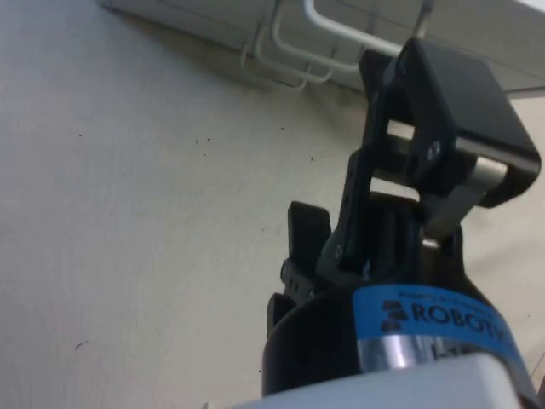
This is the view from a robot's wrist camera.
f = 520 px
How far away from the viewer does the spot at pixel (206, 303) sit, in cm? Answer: about 57.9 cm
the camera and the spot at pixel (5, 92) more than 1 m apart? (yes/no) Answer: no
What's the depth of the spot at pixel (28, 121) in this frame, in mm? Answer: about 520 mm
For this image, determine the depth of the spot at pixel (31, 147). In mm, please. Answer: about 524 mm
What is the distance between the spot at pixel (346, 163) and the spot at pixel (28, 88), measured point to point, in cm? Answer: about 33.8 cm
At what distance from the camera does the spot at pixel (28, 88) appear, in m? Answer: about 0.516 m
